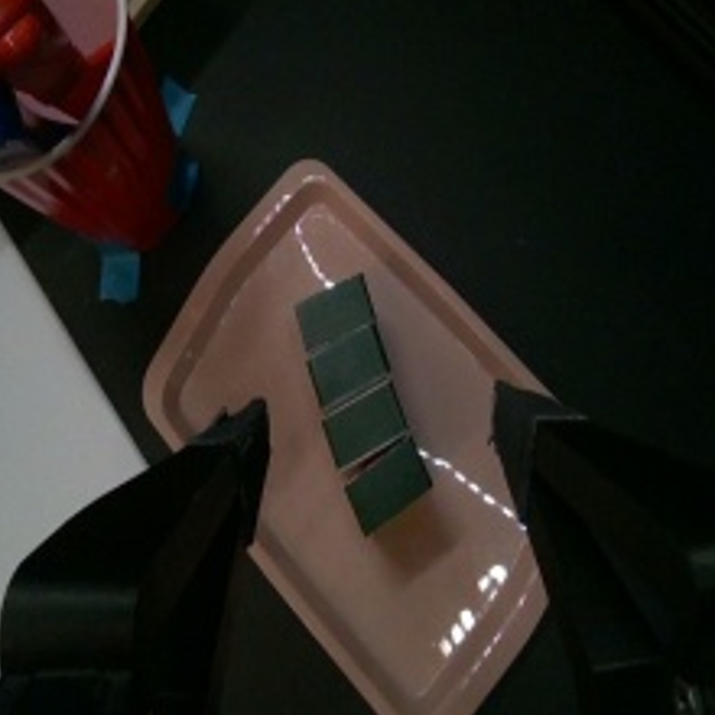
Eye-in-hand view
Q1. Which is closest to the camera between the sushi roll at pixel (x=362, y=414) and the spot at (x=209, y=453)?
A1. spot at (x=209, y=453)

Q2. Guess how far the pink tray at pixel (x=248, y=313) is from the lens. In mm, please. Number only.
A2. 301

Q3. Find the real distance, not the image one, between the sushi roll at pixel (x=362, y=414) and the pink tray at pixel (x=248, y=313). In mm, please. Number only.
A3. 95

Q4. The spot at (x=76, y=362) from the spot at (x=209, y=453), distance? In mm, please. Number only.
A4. 242

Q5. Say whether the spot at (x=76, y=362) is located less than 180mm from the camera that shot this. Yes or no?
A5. no

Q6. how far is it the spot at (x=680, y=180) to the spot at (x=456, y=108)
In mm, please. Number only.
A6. 136

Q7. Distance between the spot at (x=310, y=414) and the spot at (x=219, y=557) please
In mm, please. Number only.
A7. 172

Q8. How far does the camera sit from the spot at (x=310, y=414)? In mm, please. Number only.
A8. 287

